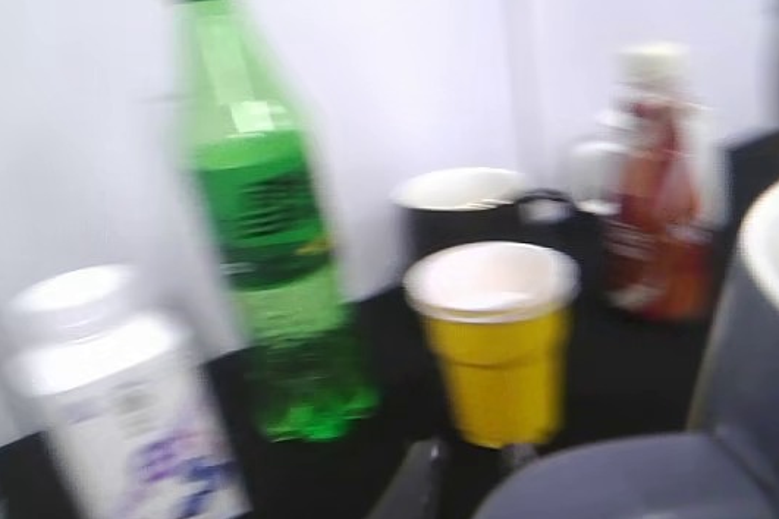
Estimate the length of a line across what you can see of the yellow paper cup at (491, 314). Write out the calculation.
True size: about 10.1 cm
Edge pixels: (491, 242), (491, 446)
Size in pixels = 446 - 242 = 204 px
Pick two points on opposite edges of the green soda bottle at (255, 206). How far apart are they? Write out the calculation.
True size: about 4.5 cm
Edge pixels: (212, 218), (314, 190)
Size in pixels = sqrt((314 - 212)^2 + (218 - 190)^2) = 106 px
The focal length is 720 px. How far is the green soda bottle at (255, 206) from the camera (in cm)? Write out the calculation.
Distance from the camera = focal length * true size / size in pixels = 720 * 4.5 / 106 = 30.6 cm
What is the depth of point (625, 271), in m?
0.43
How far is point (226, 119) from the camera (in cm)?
30.3
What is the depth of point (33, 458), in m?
0.38
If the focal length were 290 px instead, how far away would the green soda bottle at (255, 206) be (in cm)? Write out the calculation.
Distance from the camera = focal length * true size / size in pixels = 290 * 4.5 / 106 = 12.3 cm
